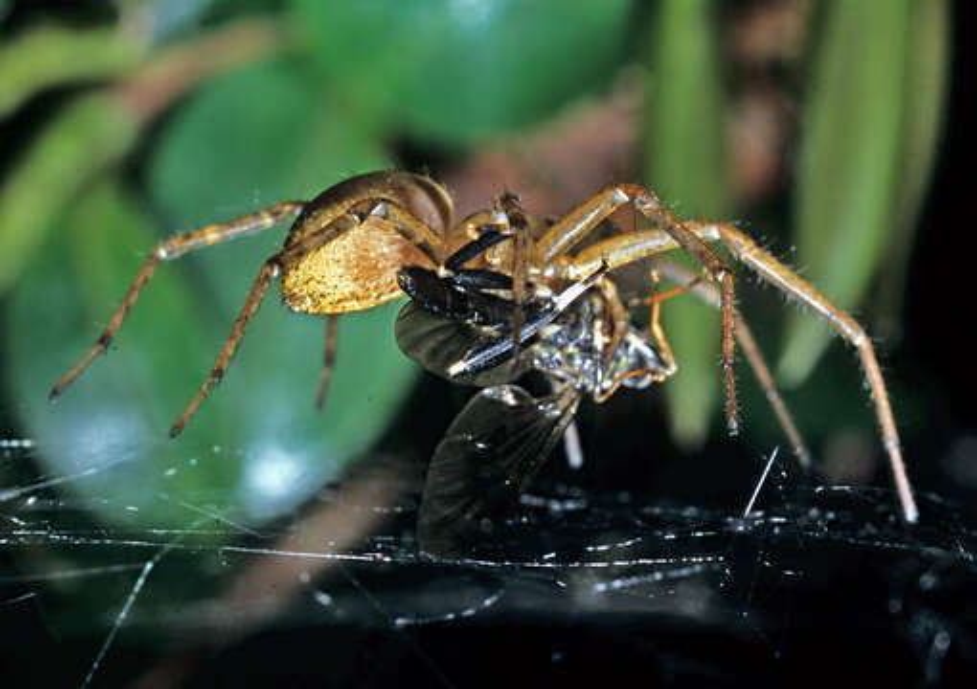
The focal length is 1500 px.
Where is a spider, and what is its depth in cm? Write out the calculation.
Location: (495, 240)
Edge pixels: (158, 247), (863, 332)
Span in the image = √((863 − 158)² + (332 − 247)²) = 710 px
Physical span ≈ 2.5 cm
Depth = focal length × physical span / span in the image = 1500 × 2.5 / 710 = 5.3 cm
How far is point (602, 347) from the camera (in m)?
0.056
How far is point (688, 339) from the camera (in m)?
0.070
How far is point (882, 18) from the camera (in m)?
0.066
